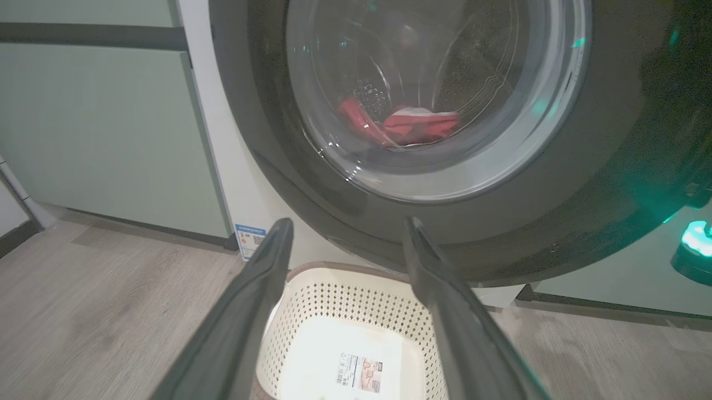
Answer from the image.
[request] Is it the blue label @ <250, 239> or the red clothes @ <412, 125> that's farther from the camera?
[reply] The blue label
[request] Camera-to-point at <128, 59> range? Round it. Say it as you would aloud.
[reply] Forty-two centimetres
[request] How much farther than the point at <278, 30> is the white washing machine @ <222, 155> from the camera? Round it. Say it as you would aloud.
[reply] Fifteen centimetres
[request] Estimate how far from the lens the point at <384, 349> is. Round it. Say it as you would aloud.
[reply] Fifty-five centimetres
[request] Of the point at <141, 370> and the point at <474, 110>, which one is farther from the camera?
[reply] The point at <141, 370>
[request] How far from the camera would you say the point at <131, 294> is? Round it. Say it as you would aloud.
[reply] Sixty-one centimetres
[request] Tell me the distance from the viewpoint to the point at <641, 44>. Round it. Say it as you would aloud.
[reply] Twenty-five centimetres
